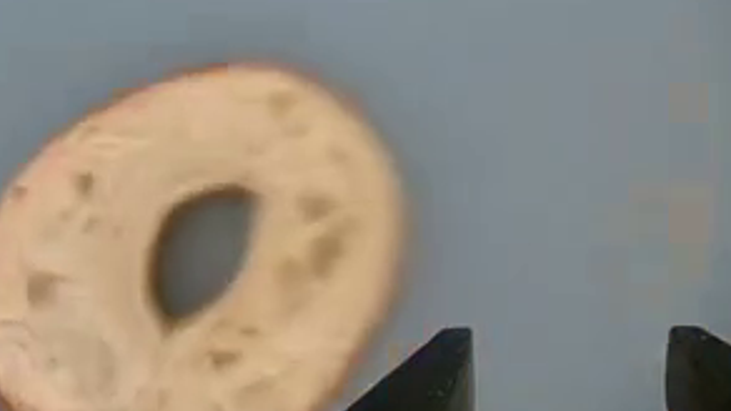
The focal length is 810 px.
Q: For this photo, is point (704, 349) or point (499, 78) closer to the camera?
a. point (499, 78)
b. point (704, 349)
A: b.
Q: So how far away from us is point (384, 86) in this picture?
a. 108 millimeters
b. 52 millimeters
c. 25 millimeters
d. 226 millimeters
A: d.
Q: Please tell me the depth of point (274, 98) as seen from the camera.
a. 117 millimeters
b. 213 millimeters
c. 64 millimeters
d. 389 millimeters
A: b.
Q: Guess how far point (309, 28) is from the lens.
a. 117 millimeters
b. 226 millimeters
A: b.
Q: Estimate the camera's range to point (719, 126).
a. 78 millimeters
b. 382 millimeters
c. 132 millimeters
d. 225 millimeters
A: d.
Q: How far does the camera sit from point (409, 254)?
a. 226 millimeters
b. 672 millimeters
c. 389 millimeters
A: a.
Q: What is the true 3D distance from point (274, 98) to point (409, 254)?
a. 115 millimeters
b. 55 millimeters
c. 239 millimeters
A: b.
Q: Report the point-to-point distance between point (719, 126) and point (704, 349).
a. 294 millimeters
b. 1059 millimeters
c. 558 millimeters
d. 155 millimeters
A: d.
